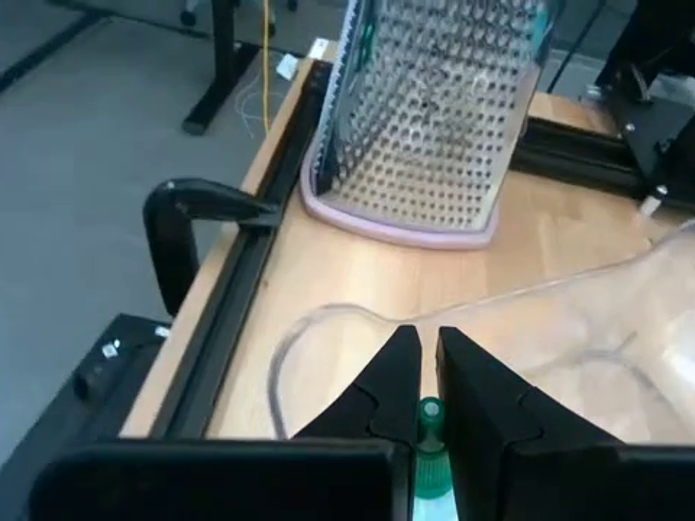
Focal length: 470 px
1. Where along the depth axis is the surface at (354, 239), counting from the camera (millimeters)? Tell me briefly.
It's roughly 329mm from the lens.
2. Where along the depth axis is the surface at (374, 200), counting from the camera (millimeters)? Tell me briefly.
It's roughly 320mm from the lens.
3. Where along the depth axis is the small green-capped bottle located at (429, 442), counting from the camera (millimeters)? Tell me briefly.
It's roughly 93mm from the lens.
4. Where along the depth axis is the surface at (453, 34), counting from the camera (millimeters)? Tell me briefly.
It's roughly 247mm from the lens.
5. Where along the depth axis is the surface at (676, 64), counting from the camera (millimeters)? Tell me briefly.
It's roughly 637mm from the lens.
